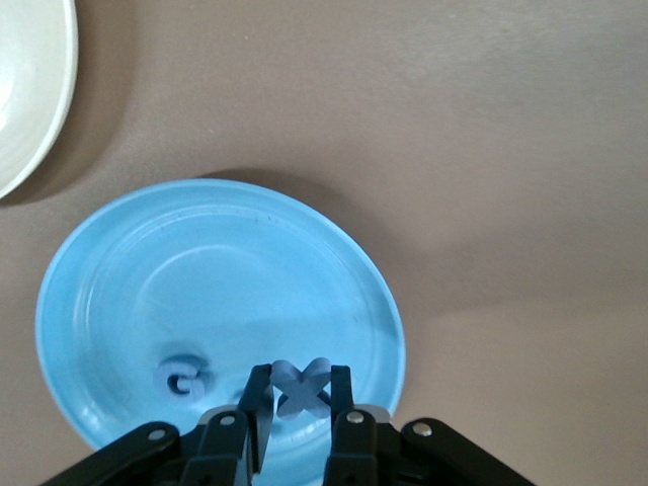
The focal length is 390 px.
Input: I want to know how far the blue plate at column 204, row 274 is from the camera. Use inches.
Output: about 8.6 in
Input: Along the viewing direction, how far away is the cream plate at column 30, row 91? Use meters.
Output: about 0.191 m
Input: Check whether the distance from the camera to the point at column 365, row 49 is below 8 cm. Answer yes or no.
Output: no
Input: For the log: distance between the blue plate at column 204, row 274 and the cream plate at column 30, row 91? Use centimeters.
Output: about 12.4 cm
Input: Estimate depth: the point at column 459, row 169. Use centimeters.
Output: about 20.3 cm
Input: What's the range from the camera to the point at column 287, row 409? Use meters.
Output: about 0.149 m
